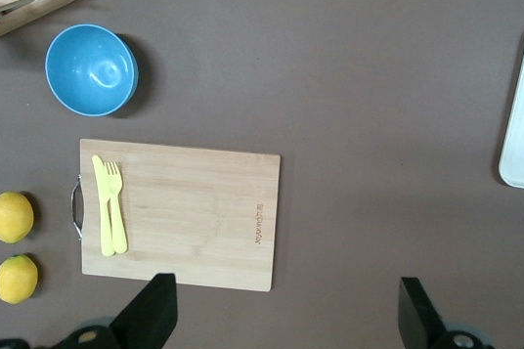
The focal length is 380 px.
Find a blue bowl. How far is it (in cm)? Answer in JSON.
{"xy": [90, 63], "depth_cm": 59.1}
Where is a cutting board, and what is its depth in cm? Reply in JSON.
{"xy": [198, 206], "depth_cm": 63.2}
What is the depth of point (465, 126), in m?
0.620
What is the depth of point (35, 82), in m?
0.617
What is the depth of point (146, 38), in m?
0.605
